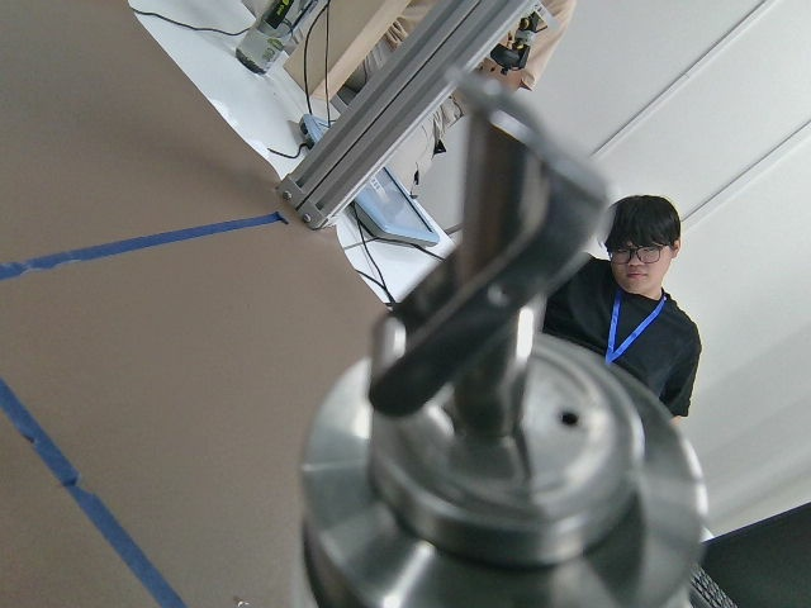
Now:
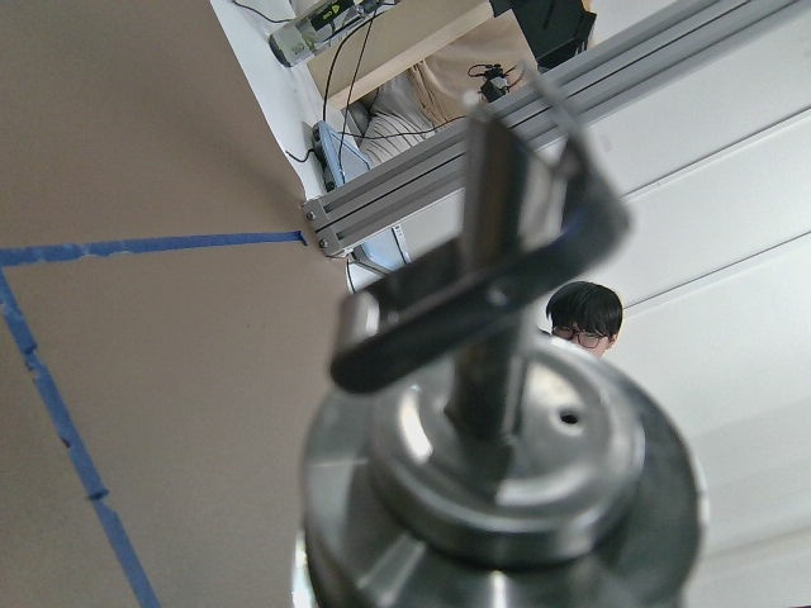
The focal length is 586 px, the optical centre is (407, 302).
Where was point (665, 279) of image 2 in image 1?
[723, 172]
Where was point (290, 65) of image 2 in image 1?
[264, 71]
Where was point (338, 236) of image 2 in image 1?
[318, 206]
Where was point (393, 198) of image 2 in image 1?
[356, 151]
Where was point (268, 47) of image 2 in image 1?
[236, 61]
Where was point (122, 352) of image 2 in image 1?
[82, 350]
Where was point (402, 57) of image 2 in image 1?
[370, 26]
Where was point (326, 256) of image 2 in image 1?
[312, 229]
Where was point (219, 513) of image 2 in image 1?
[219, 482]
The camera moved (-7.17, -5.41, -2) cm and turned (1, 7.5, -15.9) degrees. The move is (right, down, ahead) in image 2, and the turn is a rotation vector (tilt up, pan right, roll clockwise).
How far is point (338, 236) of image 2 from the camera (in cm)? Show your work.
Same point in image 1: (318, 206)
Lens distortion: small
With the camera's turn undone = (318, 206) rotated by (-1, -7.5, 15.9) degrees = (268, 182)
Parallax in x = 268 − 338 = -70 px
Pixels from centre = 268 − 407 = -139 px
Depth = (focal length × move right − pixels from centre × move ahead) / parallax = (586 × (-7.17) − (-139) × (-2)) / (-70) = (-4201.62 − 278) / (-70) = -4479.62 / (-70) = 64.0 cm
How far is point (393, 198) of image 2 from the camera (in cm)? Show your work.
Same point in image 1: (356, 151)
Lens distortion: small
With the camera's turn undone = (356, 151) rotated by (-1, -7.5, 15.9) degrees = (322, 141)
Parallax in x = 322 − 393 = -71 px
Pixels from centre = 322 − 407 = -85 px
Depth = (focal length × move right − pixels from centre × move ahead) / parallax = (586 × (-7.17) − (-85) × (-2)) / (-71) = (-4201.62 − 170) / (-71) = -4371.62 / (-71) = 61.6 cm
